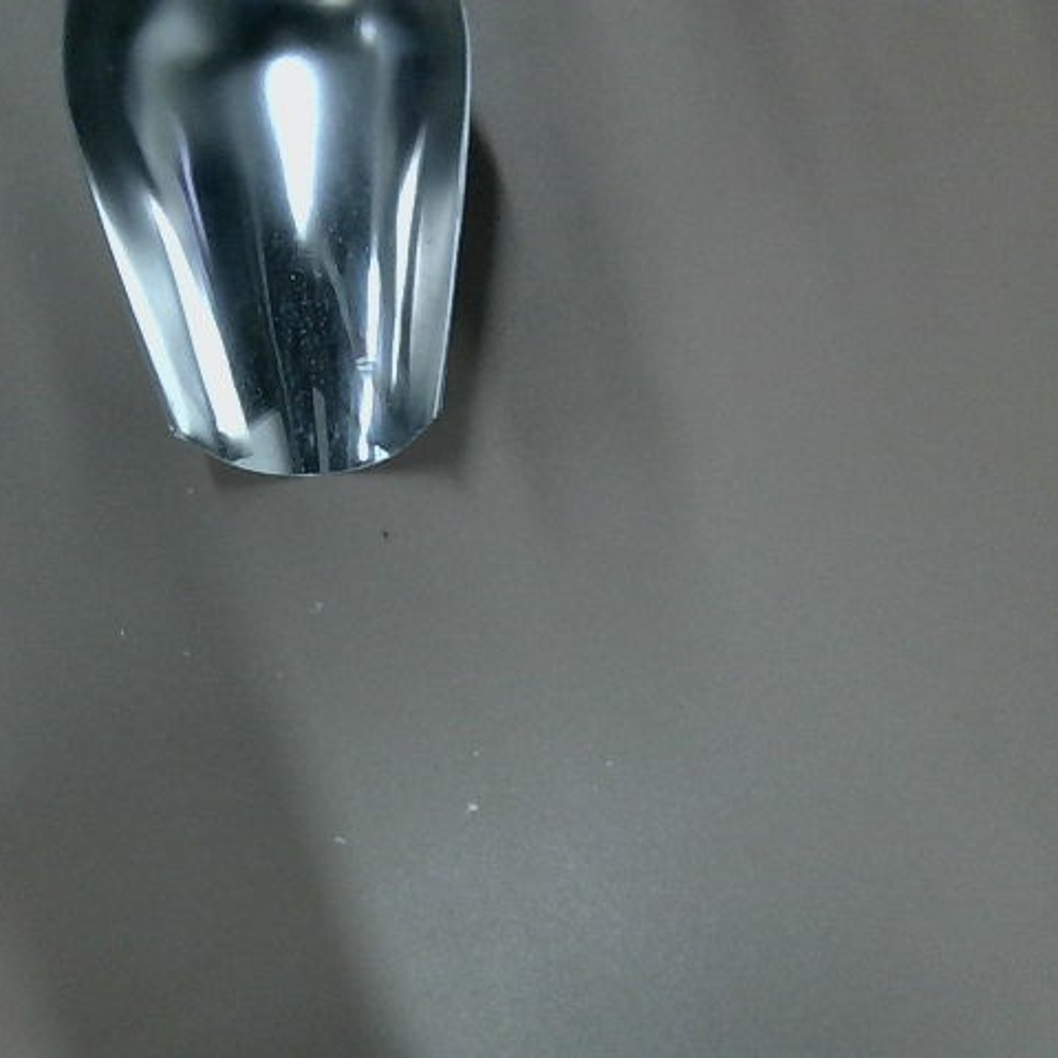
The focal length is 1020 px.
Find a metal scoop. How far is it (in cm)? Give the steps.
Pixel: (272, 144)
Endpoints: (109, 236), (457, 236)
Size in the image = 457 - 109 = 348 px
Actual size ≈ 8.7 cm
Depth = focal length * actual size / size in the image = 1020 * 8.7 / 348 = 25.5 cm
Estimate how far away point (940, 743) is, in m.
0.283
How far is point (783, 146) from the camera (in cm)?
27.9
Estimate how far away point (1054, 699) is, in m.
0.282
